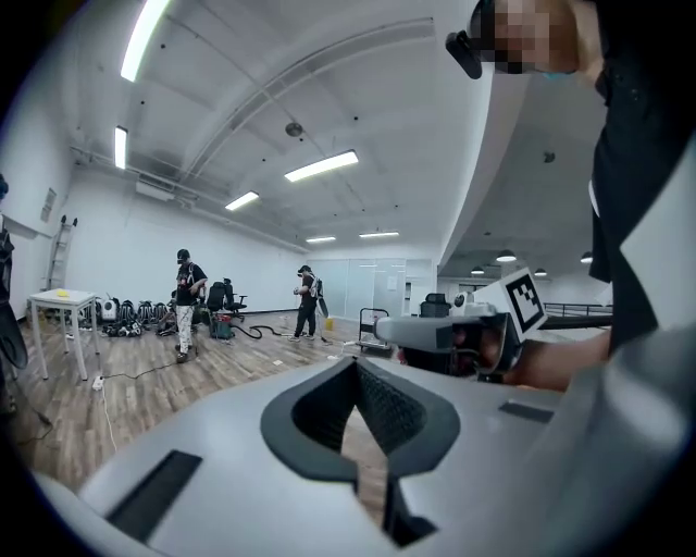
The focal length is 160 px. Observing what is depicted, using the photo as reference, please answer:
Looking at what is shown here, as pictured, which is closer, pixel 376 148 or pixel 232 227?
pixel 376 148

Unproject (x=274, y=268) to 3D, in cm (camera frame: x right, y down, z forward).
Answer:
(-293.3, -29.7, 589.7)

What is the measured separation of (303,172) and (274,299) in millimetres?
4983

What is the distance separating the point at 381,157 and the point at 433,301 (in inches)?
113.90

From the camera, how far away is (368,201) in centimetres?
448.3

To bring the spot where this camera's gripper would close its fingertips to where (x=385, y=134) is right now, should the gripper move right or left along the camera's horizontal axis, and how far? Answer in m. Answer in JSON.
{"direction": "right", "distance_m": 0.563}

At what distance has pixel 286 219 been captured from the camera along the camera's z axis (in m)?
5.548

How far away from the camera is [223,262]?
4.189m

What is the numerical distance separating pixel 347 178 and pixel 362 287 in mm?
3681

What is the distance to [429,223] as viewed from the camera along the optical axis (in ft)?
17.399

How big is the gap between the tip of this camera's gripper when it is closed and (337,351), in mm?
3013

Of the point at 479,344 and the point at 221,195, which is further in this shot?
the point at 221,195

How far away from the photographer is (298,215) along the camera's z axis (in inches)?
210.41

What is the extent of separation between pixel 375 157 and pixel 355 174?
27.54 inches

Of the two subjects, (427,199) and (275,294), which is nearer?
(427,199)

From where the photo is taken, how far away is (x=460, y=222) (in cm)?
201.2

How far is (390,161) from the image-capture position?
2901mm

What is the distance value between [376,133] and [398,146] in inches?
19.40

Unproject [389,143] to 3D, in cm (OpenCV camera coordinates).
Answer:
(68.0, -238.2, 242.9)

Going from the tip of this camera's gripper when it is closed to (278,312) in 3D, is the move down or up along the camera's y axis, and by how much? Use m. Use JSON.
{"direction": "down", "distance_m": 1.363}

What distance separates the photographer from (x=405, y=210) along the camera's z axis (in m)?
4.682

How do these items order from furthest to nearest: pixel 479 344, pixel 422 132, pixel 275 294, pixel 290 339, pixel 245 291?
pixel 275 294
pixel 245 291
pixel 290 339
pixel 422 132
pixel 479 344

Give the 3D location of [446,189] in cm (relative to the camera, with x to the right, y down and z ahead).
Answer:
(232.8, -212.5, 345.0)

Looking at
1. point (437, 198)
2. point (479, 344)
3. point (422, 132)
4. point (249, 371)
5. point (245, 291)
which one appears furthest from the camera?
point (245, 291)

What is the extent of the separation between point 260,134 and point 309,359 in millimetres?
3920

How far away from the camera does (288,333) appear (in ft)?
11.863

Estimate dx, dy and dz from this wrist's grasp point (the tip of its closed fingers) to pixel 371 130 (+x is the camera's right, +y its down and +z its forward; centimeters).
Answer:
(31.6, -247.5, 207.2)
